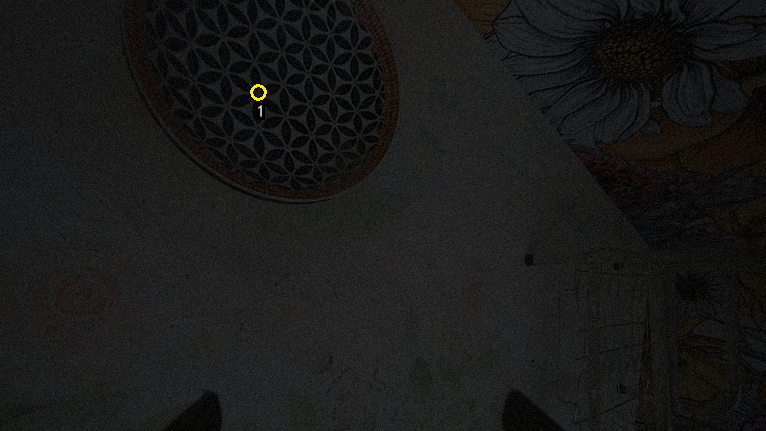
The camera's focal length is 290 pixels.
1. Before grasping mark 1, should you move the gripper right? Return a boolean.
false
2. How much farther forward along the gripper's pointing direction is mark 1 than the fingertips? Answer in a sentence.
Depth-wise, along the approach, mark 1 lies in front of the fingers by 0.201 m.
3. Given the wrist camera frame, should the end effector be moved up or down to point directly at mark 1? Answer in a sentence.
For pointing at mark 1, the required shift in the wrist image is up.
